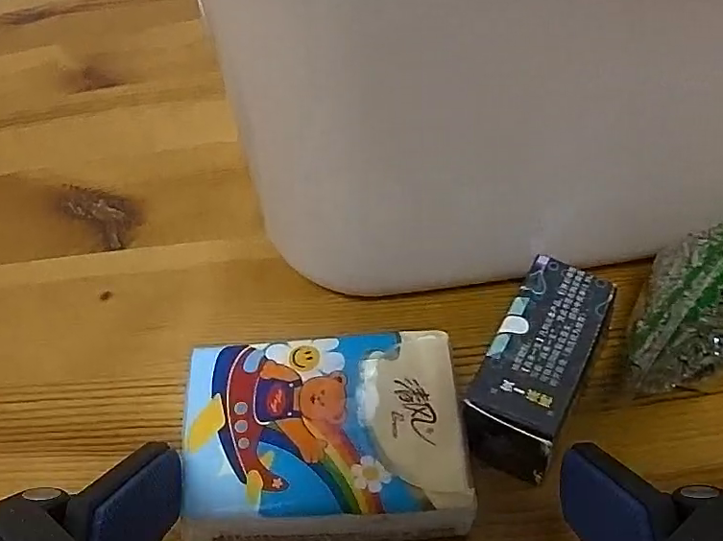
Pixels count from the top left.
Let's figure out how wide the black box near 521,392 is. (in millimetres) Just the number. 23
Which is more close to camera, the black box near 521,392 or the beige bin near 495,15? beige bin
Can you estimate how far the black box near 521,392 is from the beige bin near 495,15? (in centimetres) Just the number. 8
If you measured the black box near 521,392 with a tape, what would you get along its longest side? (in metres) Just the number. 0.06
